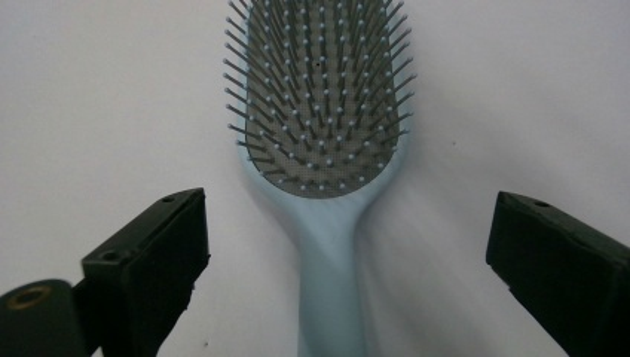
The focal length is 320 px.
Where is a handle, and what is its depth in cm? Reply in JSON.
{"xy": [332, 322], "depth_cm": 11.8}
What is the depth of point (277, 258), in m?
0.14
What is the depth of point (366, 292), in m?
0.13
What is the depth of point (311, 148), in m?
0.12
